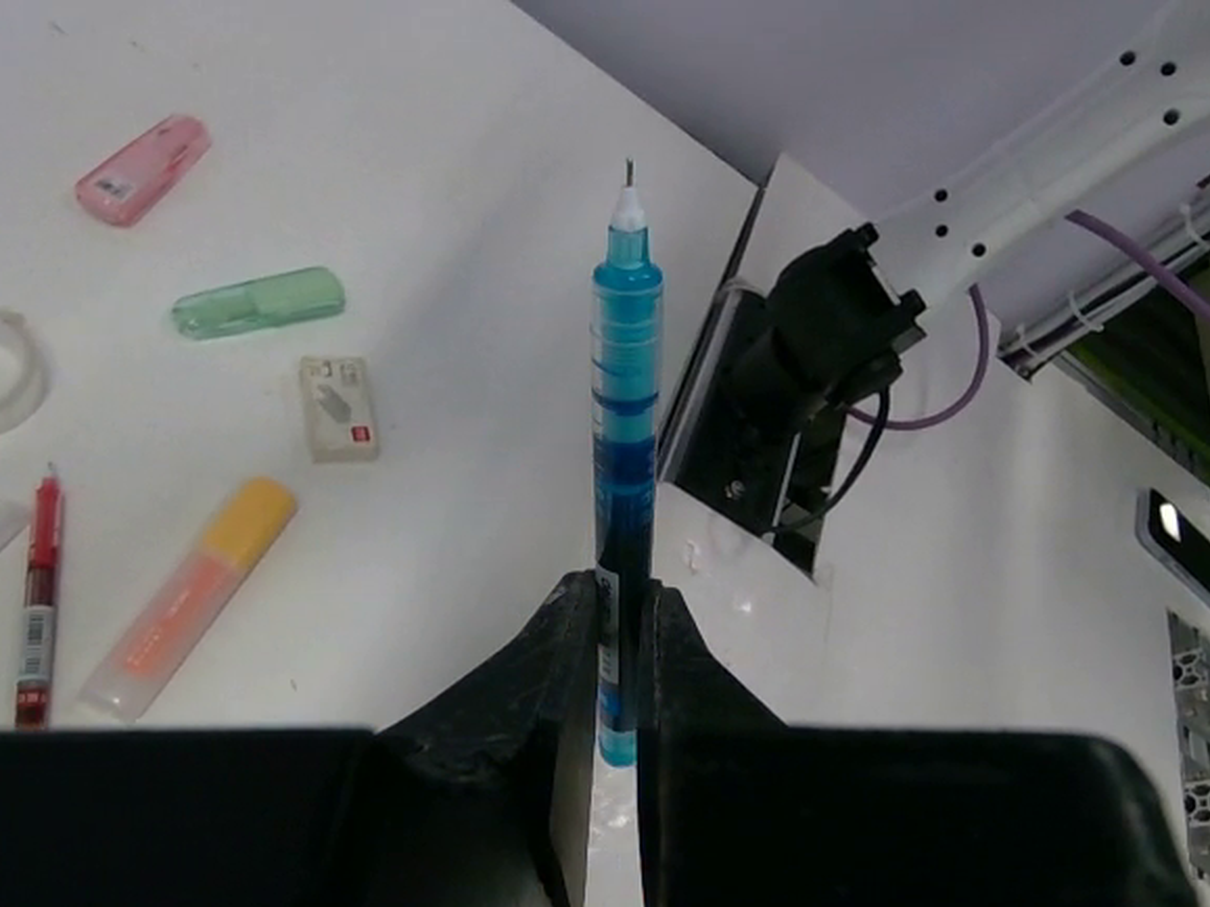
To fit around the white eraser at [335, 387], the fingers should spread 3.2 cm.
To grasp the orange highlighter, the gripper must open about 2.4 cm.
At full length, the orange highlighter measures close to 11.5 cm.
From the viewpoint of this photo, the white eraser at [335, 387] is 41.5 cm away.
